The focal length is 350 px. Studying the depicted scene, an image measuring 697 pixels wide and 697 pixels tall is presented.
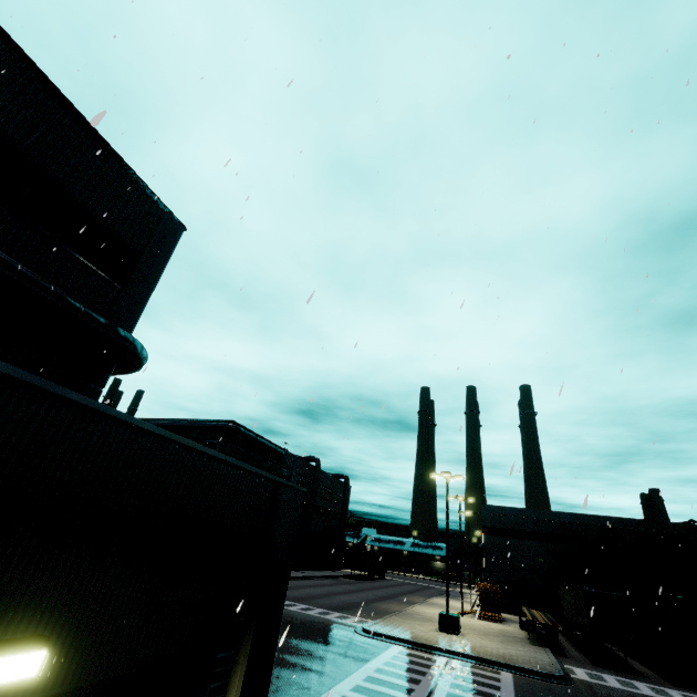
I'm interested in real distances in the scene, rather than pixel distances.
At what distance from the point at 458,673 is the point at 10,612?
64.7ft

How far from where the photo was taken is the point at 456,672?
16.2m

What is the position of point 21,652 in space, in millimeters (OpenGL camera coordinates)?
(-2747, -2554, -2970)

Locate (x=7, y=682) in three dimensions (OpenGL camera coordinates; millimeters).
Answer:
(-2838, -2775, -2939)

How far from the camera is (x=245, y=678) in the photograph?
5437 millimetres

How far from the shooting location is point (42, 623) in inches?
129

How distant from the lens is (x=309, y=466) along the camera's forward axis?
57.8 m

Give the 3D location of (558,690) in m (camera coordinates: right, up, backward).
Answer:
(9.30, -15.26, -15.77)

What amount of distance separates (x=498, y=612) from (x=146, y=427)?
4042 cm

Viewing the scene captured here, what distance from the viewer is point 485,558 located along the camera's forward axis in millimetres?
41799

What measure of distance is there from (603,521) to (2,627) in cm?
5132

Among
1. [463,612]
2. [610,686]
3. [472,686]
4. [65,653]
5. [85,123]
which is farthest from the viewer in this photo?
[463,612]

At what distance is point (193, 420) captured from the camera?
4317 cm

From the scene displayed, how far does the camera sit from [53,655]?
3334 millimetres

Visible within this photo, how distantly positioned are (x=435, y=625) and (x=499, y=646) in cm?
500

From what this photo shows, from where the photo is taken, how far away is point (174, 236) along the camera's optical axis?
14657 mm

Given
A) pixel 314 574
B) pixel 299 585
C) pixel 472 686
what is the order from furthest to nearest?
pixel 314 574 → pixel 299 585 → pixel 472 686

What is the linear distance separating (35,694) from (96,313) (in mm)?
9925

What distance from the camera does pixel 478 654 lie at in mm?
18871

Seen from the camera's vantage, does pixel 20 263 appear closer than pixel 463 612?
Yes

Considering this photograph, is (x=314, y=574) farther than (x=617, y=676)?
Yes

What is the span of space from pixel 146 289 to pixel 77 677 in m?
12.2

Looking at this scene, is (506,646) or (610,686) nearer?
(610,686)
